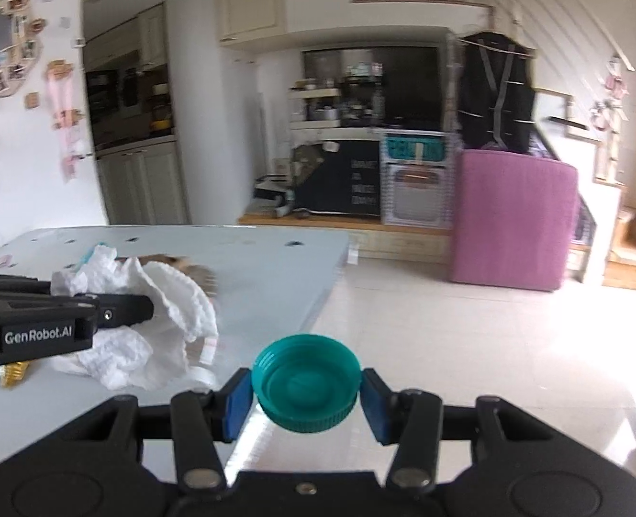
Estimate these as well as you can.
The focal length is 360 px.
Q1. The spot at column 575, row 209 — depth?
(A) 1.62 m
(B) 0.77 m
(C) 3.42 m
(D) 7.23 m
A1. A

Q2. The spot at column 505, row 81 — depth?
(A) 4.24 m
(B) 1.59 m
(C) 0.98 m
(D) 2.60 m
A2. B

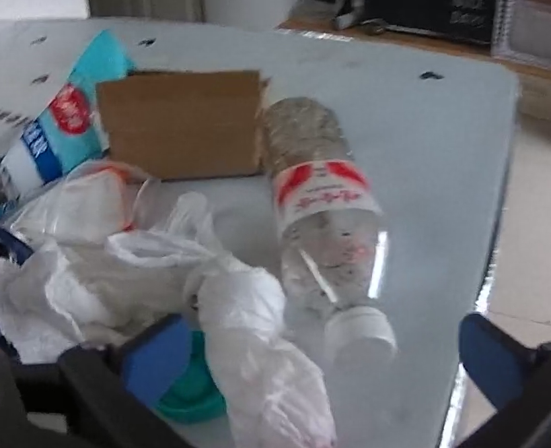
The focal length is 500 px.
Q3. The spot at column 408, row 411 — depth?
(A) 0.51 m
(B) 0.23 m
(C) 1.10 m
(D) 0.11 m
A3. B

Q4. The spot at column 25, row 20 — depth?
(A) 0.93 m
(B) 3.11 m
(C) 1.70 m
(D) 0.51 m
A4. A

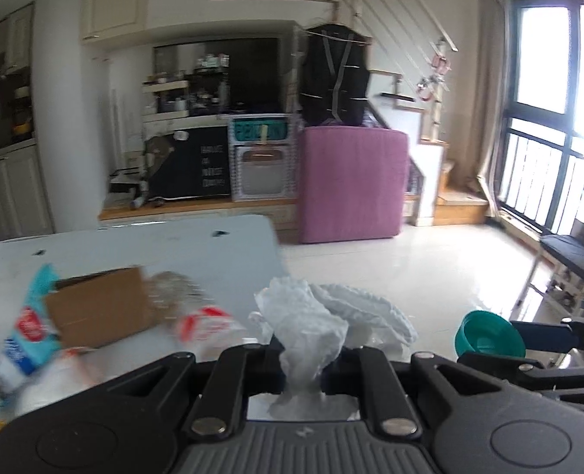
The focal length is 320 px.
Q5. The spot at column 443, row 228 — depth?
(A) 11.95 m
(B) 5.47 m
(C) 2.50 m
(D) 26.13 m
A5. C

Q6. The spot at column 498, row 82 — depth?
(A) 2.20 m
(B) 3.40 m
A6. A

